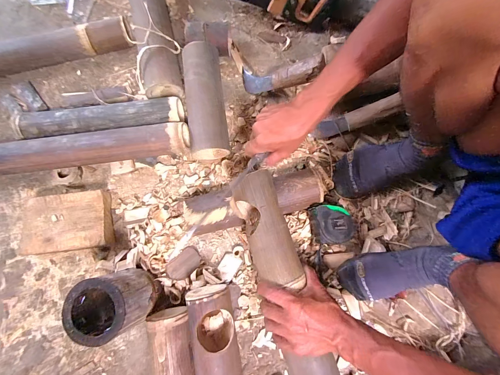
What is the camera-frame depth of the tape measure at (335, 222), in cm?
51.2
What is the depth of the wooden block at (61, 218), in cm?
51.5
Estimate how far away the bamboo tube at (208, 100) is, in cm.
54.9
